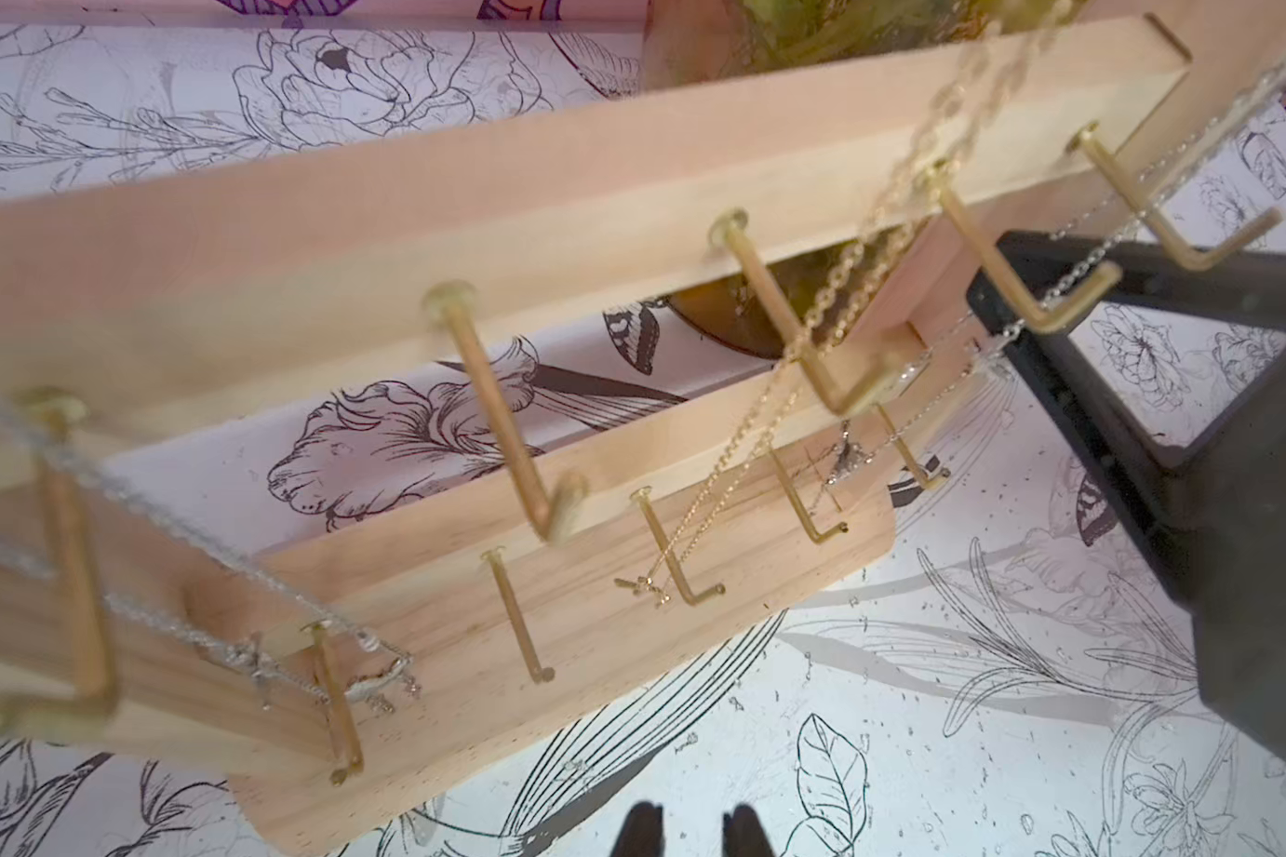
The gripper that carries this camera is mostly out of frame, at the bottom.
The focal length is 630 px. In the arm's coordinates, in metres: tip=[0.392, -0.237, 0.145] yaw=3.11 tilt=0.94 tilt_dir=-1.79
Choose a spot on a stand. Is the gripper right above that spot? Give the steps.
Stand: pixel (416, 197)
Where the gripper would land: (699, 839)
Gap right in the picture ≈ -0.043 m
Gap up in the picture ≈ 0.061 m
Picture right, in the arm's axes = (cos(yaw), sin(yaw)) = (cos(3.11), sin(3.11)) = (-1.000, 0.032)
Picture up, in the arm's axes = (-sin(yaw), cos(yaw)) = (-0.032, -1.000)
Move = gap right * picture right + gap up * picture up = -0.043 * (-1.000, 0.032) + 0.061 * (-0.032, -1.000) = (0.041, -0.062) m
Target = tip + move = (0.392, -0.237) + (0.041, -0.062) = (0.433, -0.299) m
Length of the move = sqrt(0.041^2 + (-0.062)^2) = 0.074 m
Lined up (within 0.02 m)? 0.074 >= 0.02, so no
